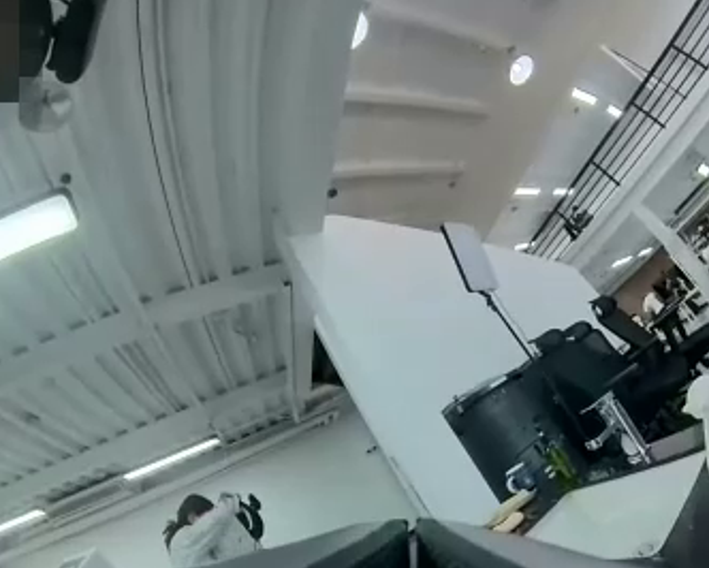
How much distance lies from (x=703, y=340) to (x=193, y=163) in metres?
3.36

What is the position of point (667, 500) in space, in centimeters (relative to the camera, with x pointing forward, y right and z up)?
(36.6, 62.9, -40.6)

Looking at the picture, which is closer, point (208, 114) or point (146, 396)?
point (208, 114)

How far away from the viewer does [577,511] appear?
585 millimetres

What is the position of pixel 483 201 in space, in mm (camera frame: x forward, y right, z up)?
(7814, 3146, 2161)

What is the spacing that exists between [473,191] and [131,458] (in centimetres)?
861.1

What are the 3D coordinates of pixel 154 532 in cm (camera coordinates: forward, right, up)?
(340.8, -299.3, -324.2)

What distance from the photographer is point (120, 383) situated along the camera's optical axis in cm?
266.7

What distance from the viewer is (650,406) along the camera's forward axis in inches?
53.21

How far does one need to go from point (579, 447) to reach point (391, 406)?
1.26 metres

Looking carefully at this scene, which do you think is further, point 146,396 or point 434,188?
point 434,188

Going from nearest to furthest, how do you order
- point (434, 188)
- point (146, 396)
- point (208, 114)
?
point (208, 114) → point (146, 396) → point (434, 188)

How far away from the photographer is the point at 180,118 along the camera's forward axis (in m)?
1.57

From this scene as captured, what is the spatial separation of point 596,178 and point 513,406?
629.4 cm

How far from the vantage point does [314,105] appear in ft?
5.32

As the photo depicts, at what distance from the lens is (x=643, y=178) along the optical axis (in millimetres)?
4521

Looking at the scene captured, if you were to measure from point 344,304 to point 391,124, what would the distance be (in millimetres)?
5847

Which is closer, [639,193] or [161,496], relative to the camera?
[161,496]

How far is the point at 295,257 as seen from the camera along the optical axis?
6.867 ft

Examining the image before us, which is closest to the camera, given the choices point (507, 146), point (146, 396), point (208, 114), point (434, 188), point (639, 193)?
point (208, 114)

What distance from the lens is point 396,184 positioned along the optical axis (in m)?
7.79

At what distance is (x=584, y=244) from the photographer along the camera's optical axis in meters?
5.85

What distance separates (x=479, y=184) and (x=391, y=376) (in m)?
7.45
